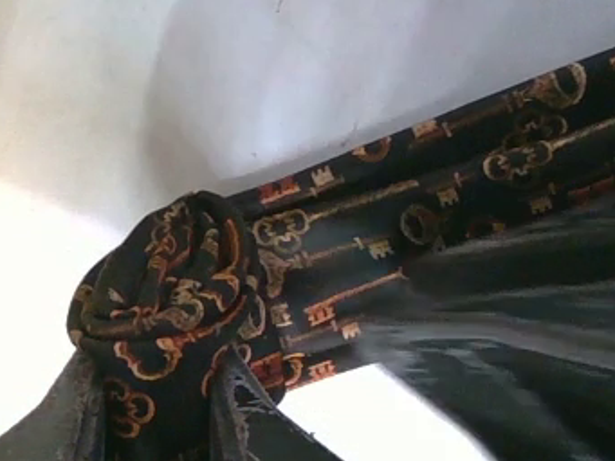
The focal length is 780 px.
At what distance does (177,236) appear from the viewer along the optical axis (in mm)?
137

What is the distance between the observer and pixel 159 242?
0.448 ft

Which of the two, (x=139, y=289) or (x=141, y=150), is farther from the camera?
(x=141, y=150)

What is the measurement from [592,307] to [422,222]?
3.9 centimetres

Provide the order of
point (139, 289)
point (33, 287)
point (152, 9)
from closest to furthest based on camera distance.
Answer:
point (139, 289), point (152, 9), point (33, 287)

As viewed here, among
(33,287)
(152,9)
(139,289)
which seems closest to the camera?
(139,289)

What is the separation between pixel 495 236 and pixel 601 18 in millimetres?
45

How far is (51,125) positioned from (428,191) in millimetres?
80

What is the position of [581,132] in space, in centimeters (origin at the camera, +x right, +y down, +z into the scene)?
(5.1, -1.8, 15.9)

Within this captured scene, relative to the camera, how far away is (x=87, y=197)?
6.64 inches

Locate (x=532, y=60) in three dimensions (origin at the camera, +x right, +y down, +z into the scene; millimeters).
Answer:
(42, -32, 158)

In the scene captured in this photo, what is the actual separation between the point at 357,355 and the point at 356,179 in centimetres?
4.0

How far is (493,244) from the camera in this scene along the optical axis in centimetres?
16.4

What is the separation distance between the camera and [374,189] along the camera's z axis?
0.165 metres

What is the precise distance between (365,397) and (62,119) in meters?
0.097

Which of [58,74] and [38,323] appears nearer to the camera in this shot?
[58,74]

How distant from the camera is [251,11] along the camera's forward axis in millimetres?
153

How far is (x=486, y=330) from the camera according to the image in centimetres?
17.0

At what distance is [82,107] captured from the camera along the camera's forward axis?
0.160m

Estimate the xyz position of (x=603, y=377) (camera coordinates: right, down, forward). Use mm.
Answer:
(61, 31, 173)

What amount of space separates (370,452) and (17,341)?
9.4 cm

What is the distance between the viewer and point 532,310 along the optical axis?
16.9 cm
